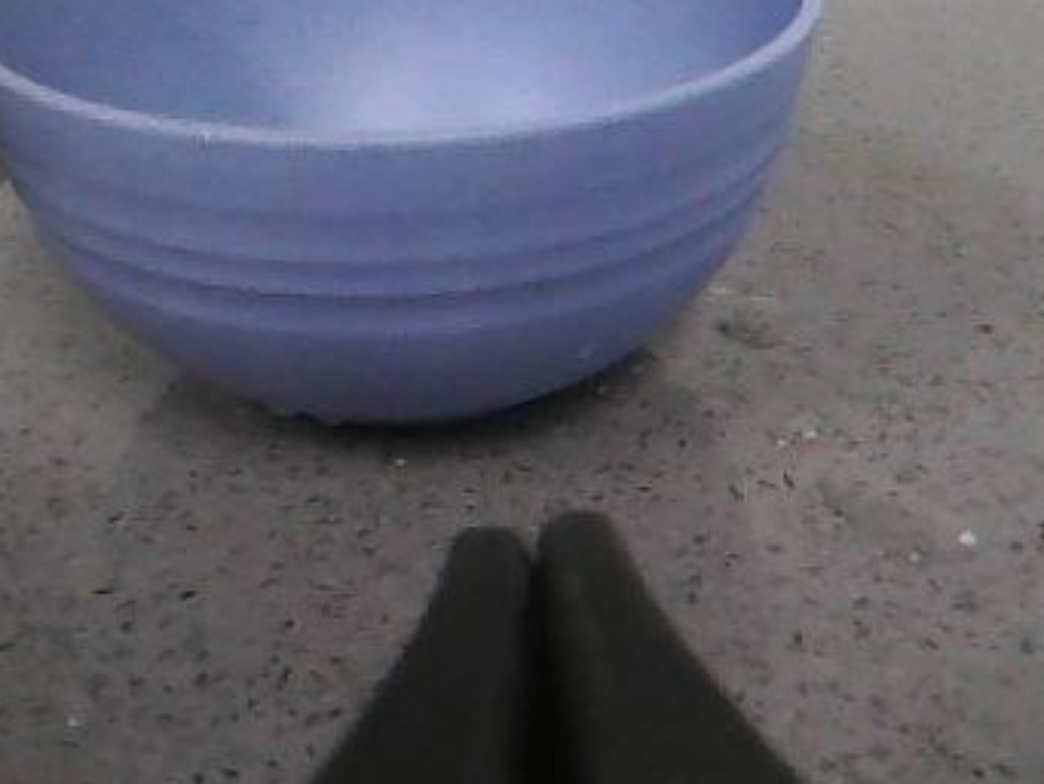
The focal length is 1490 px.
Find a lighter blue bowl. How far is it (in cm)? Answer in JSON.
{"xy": [390, 148], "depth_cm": 20.2}
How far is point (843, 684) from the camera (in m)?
0.215
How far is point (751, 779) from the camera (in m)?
0.078
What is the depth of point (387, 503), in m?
0.253
